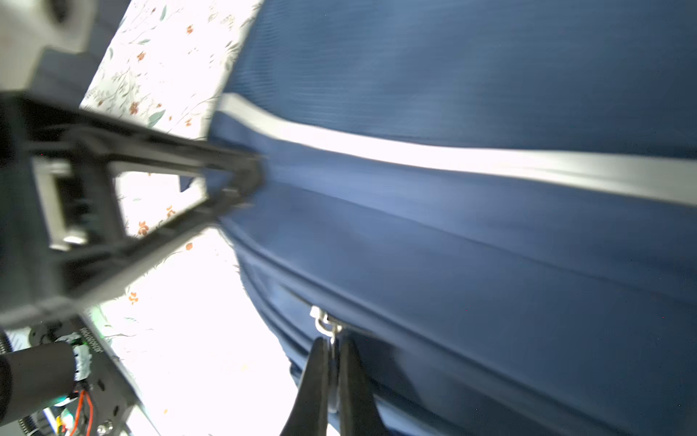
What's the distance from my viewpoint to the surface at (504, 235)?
Maybe 6.4 centimetres.
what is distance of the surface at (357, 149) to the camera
About 8.5 centimetres from the camera.
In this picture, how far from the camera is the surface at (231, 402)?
I'd estimate 22.8 centimetres.
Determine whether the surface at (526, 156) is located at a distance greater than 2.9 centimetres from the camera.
Yes.
